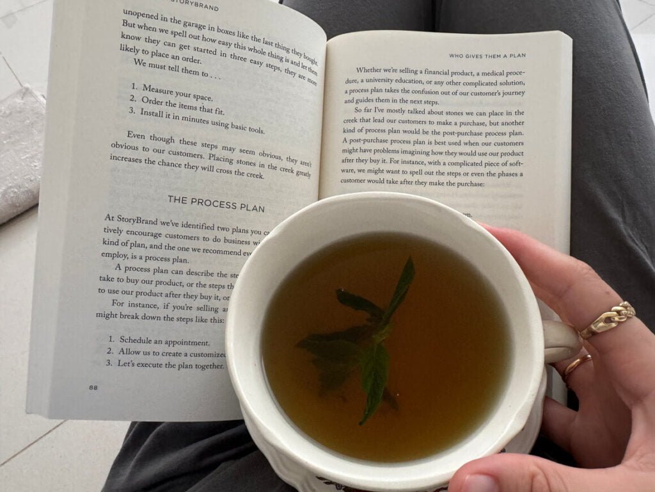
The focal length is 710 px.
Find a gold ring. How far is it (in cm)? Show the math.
Position in the image: (608, 320)
Edges: (580, 336), (632, 307)
Size in pixels = √((632 − 580)² + (336 − 307)²) = 60 px
Real size ≈ 2.3 cm
Distance = focal length × real size / size in pixels = 710 × 2.3 / 60 = 27.2 cm
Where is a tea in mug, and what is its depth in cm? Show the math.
Position in the image: (386, 348)
Edges: (262, 336), (510, 357)
Size in pixels = √((510 − 262)² + (357 − 336)²) = 249 px
Real size ≈ 10.4 cm
Distance = focal length × real size / size in pixels = 710 × 10.4 / 249 = 29.7 cm
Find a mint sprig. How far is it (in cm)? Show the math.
Position in the image: (359, 346)
Edges: (359, 425), (410, 256)
Size in pixels = √((410 − 359)² + (425 − 256)²) = 177 px
Real size ≈ 7.4 cm
Distance = focal length × real size / size in pixels = 710 × 7.4 / 177 = 29.7 cm
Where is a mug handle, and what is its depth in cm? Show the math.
Position in the image: (560, 341)
Edges: (554, 321), (565, 358)
Size in pixels = √((565 − 554)² + (358 − 321)²) = 39 px
Real size ≈ 1.4 cm
Distance = focal length × real size / size in pixels = 710 × 1.4 / 39 = 25.5 cm
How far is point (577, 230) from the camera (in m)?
0.326
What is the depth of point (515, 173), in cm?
31.9
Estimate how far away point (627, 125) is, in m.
0.336
